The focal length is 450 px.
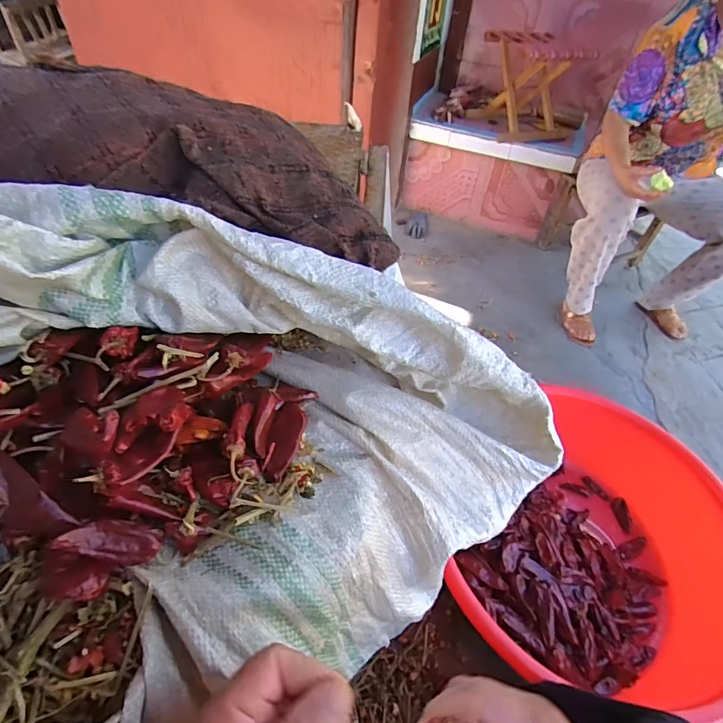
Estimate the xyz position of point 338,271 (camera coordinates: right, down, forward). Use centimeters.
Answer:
(-1.9, -7.4, 36.6)

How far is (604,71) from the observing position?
4.169ft

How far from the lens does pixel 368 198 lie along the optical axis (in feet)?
2.485

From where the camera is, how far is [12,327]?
322 millimetres

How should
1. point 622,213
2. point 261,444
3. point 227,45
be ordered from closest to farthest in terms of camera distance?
point 261,444 → point 622,213 → point 227,45

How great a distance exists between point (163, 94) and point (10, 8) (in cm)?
173.9

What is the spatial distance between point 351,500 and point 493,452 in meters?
0.163

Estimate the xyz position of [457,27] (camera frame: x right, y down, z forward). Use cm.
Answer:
(30.1, -104.8, 139.6)

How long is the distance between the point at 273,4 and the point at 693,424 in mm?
1591

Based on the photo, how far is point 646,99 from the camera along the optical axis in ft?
3.306

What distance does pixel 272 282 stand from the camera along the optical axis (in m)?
0.361

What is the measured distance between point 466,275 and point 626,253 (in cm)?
53.3

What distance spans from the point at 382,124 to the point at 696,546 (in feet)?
4.456

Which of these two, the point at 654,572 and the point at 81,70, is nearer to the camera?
the point at 81,70

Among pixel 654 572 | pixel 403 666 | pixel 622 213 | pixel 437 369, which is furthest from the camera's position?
pixel 622 213

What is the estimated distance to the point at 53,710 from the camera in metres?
0.272

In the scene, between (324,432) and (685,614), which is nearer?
(324,432)

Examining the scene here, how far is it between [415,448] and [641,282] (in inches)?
55.50

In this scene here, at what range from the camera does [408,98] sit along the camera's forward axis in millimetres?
1383

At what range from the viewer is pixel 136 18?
1.336 meters

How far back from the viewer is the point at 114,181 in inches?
16.35

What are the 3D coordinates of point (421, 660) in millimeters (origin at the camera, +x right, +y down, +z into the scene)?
(104, 521, 776)
